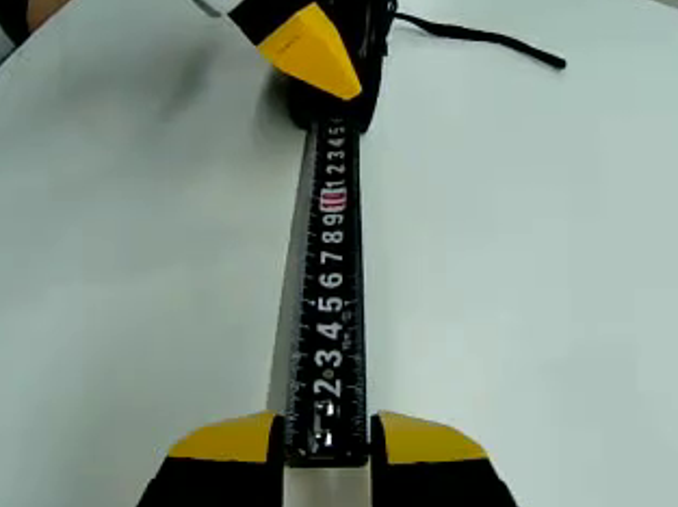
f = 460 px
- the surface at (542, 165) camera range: 8.8 in.
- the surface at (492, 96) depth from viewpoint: 10.1 in.
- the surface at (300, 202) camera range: 7.9 in.
